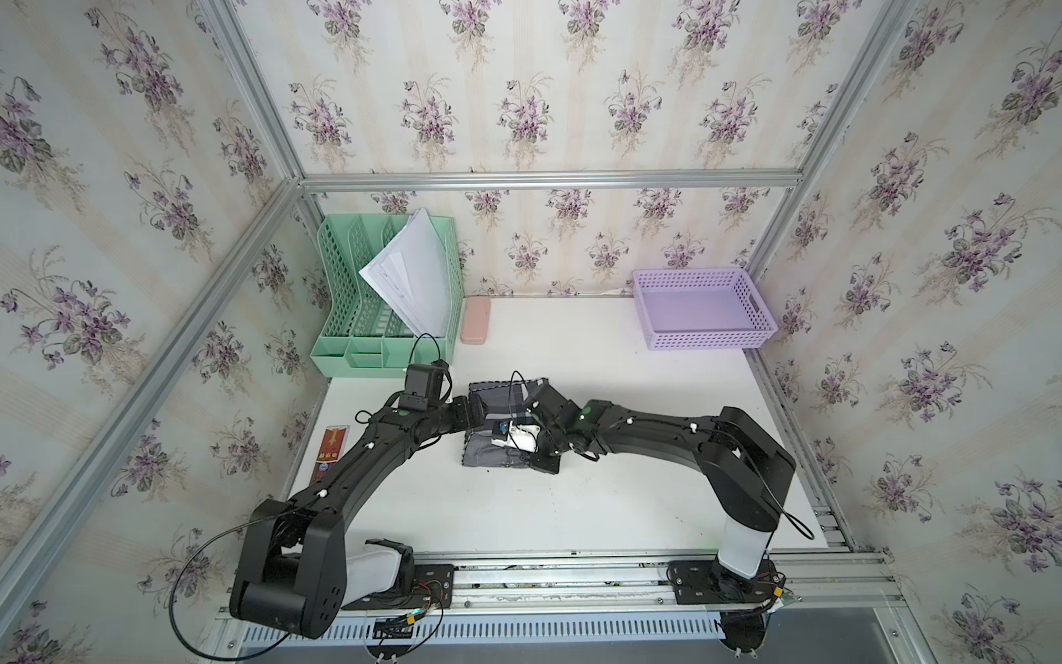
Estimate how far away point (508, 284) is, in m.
1.24
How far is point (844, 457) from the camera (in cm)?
88.3
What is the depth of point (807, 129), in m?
0.91
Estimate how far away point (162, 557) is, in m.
0.63
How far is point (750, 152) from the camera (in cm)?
95.3
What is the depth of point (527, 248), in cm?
115.6
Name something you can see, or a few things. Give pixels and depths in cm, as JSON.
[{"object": "white paper sheets", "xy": [411, 272], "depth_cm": 96.6}, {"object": "purple plastic basket", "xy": [716, 306], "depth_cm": 119.8}, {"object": "pink eraser block", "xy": [475, 317], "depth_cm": 119.1}, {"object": "small circuit board with wires", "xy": [391, 624], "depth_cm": 72.1}]
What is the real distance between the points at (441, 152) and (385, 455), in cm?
70.7
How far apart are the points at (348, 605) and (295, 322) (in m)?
0.62
